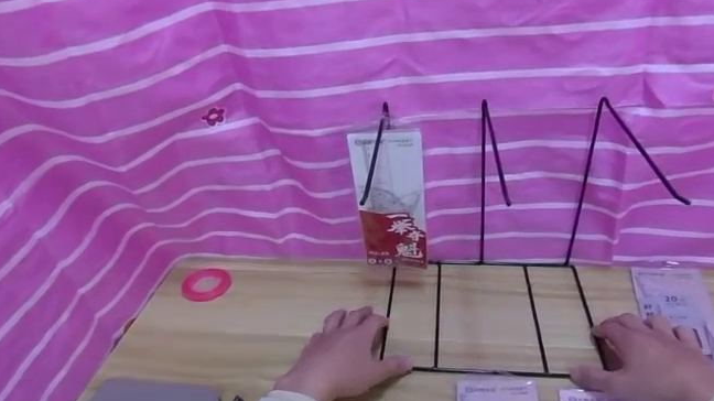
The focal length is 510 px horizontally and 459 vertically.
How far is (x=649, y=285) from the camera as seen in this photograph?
2.179 ft

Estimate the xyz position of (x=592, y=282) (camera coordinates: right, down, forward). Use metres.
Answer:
(0.321, 0.124, 0.683)

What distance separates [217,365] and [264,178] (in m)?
0.27

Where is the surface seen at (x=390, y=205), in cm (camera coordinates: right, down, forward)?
(4.0, 0.6, 61.5)

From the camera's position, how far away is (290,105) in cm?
60.0

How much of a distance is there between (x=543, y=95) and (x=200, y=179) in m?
0.44

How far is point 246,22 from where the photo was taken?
55.2 cm

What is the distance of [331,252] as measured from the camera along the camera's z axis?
759mm

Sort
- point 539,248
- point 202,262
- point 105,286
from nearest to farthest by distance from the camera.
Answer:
point 105,286 < point 539,248 < point 202,262

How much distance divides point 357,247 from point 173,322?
0.887 feet

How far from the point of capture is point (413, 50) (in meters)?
0.57

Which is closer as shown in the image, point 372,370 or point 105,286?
point 372,370

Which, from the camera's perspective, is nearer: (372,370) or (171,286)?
(372,370)

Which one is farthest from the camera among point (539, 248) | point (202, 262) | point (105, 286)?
point (202, 262)

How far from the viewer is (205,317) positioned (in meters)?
0.68

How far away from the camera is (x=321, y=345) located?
0.54 meters

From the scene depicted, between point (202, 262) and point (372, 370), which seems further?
point (202, 262)

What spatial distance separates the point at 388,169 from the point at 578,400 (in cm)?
34.4

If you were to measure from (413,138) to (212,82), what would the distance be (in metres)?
0.25

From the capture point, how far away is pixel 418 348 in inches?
23.92

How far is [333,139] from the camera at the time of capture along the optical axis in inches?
23.85

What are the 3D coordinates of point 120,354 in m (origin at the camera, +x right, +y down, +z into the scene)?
(-0.288, 0.209, 0.626)

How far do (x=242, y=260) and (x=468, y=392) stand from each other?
398 millimetres
